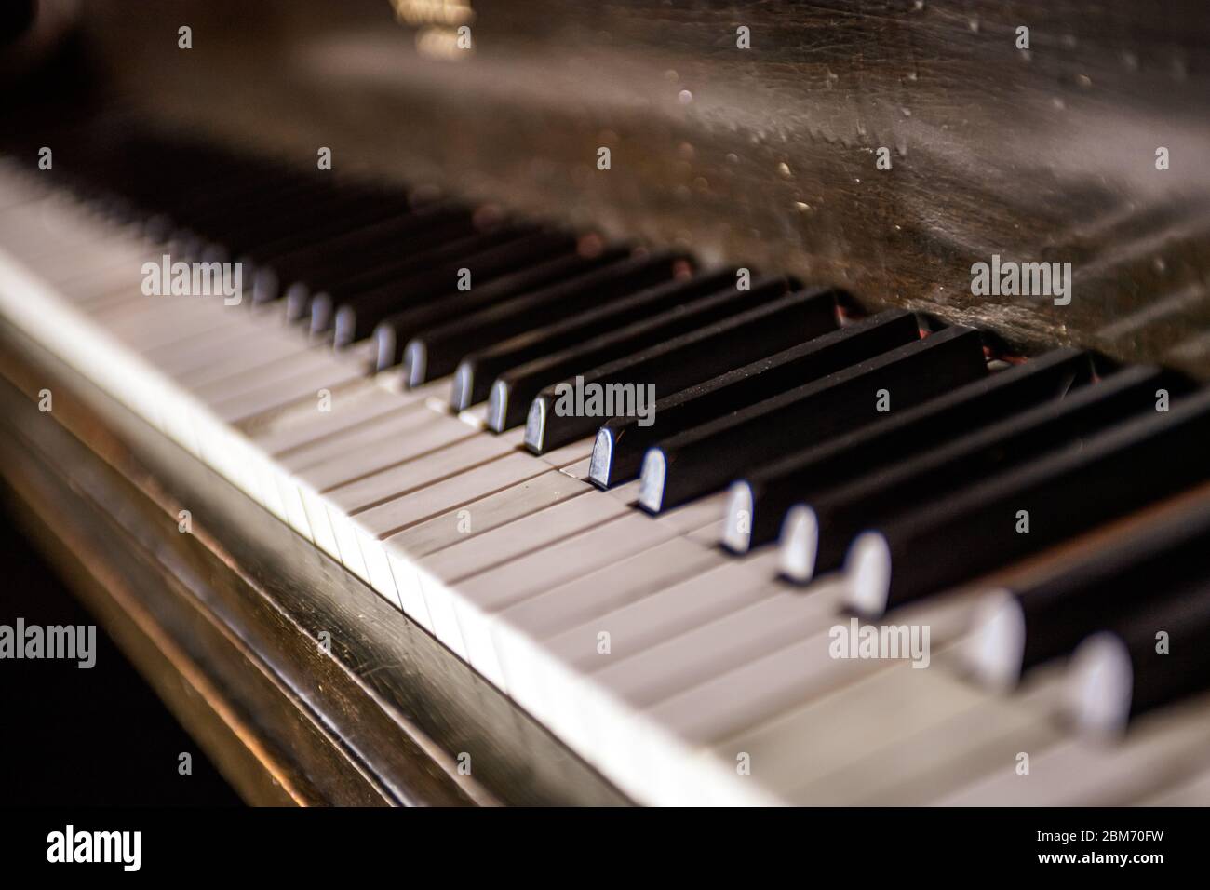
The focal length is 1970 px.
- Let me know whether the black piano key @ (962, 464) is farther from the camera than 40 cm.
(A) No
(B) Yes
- (A)
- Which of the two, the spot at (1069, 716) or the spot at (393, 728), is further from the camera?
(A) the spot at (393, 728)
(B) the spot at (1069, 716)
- (A)
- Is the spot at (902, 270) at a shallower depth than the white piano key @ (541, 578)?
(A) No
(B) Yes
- (A)
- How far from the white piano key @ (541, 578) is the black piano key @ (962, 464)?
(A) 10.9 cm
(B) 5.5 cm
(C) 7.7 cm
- (C)
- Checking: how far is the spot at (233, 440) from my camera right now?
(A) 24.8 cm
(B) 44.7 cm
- (B)
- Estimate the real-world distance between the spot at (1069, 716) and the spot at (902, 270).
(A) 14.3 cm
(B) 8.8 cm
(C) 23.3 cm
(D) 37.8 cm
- (A)
